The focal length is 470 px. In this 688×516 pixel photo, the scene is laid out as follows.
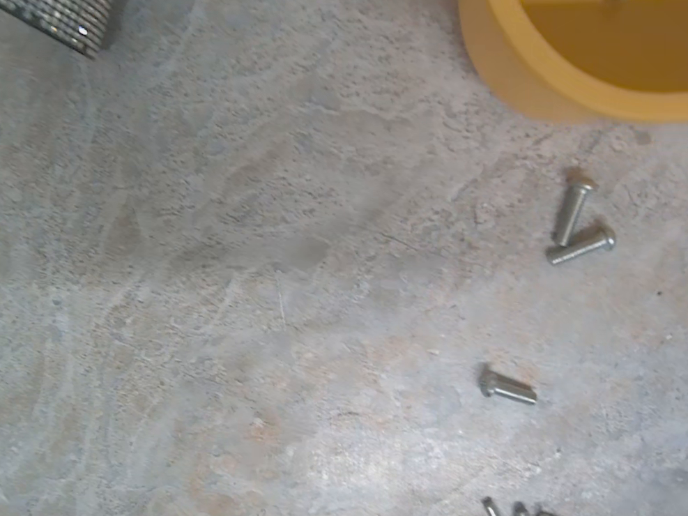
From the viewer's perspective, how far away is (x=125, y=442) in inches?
7.75

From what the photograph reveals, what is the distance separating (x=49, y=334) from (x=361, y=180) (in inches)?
5.67

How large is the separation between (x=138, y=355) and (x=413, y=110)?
0.473 feet

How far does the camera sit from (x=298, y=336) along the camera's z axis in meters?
0.192

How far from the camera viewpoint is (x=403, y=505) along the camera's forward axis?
0.196 metres

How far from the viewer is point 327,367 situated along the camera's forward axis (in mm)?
193

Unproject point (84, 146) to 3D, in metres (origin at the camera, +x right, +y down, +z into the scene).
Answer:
(-0.101, -0.039, 0.189)

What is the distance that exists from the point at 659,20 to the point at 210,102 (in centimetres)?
16.1

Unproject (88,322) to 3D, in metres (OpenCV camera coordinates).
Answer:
(-0.108, 0.026, 0.194)

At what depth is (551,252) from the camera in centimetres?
18.6

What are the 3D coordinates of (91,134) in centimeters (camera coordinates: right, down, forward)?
(-9.8, -4.3, 18.9)

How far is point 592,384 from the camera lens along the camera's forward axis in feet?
0.624

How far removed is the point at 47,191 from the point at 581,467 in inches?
9.68

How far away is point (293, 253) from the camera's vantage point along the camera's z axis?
190mm

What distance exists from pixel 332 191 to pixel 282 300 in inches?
1.78

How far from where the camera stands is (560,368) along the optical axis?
0.190m

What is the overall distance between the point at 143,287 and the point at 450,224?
0.126 metres

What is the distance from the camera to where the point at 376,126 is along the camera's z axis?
0.612 feet
